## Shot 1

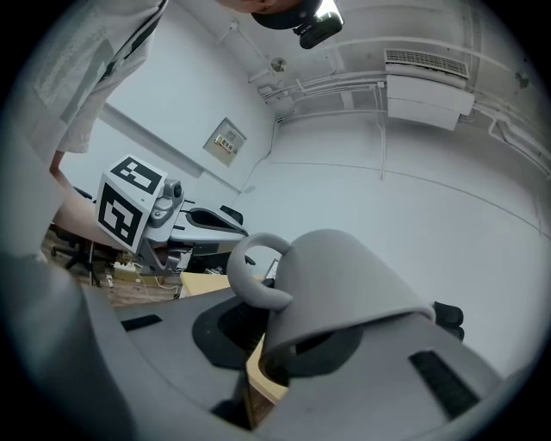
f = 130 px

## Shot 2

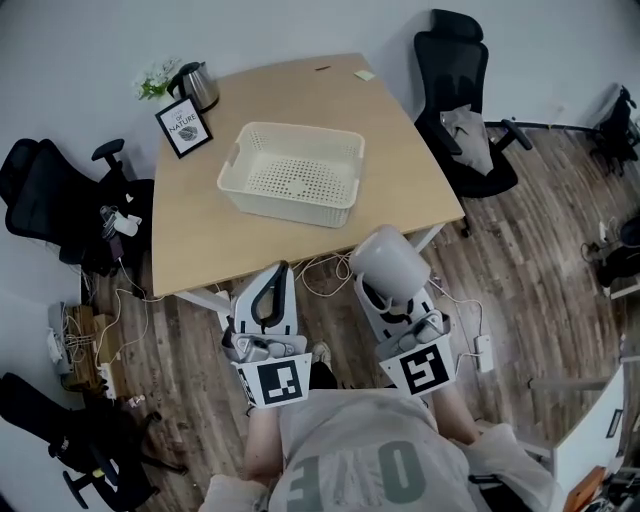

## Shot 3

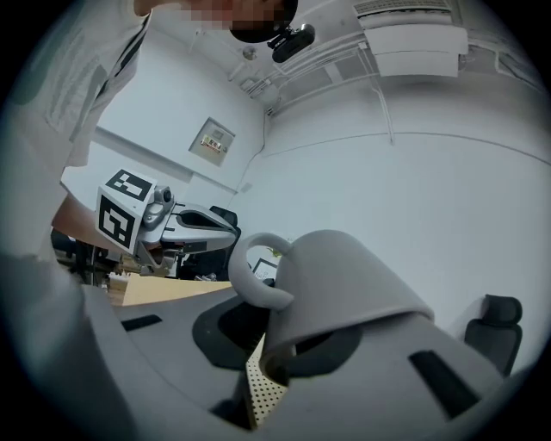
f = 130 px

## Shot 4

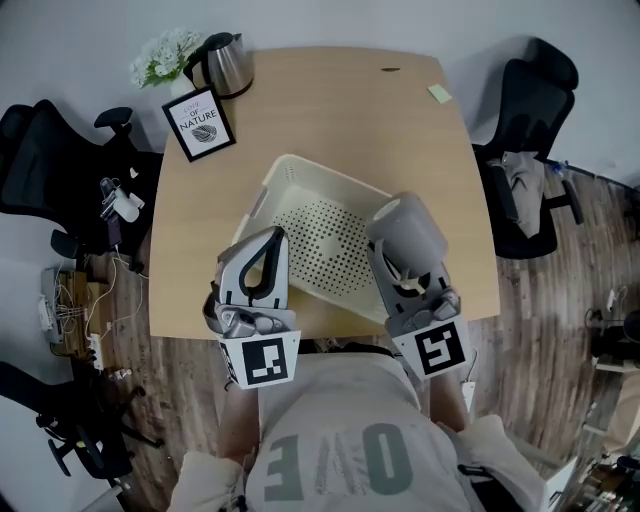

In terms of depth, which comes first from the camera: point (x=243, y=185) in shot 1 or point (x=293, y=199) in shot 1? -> point (x=293, y=199) in shot 1
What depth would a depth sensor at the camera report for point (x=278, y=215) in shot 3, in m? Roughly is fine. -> 1.3
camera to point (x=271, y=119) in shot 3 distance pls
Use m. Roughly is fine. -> 1.9
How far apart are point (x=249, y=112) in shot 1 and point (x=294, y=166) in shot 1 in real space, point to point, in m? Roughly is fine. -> 1.1
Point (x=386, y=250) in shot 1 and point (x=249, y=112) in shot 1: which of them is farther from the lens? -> point (x=249, y=112) in shot 1
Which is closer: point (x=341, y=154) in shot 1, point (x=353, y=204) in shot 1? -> point (x=353, y=204) in shot 1
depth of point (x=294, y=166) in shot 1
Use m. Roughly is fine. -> 1.7
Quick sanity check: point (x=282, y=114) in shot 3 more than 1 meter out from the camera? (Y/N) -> Y
